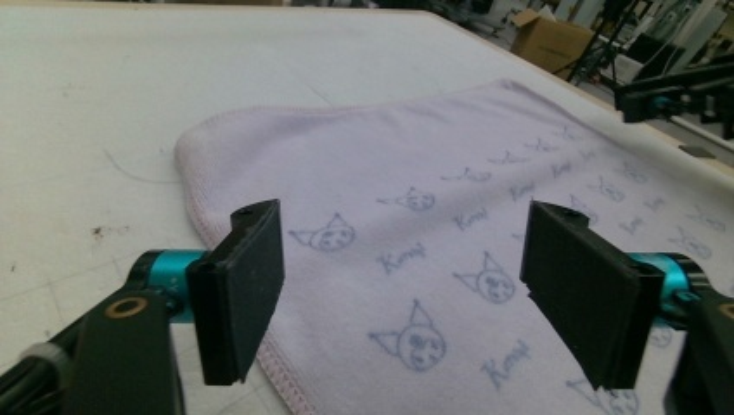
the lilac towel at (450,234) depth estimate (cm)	20.0
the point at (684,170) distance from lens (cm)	35.2
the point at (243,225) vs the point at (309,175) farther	point at (309,175)
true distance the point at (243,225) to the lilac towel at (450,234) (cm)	13.8
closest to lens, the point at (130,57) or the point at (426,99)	point at (130,57)
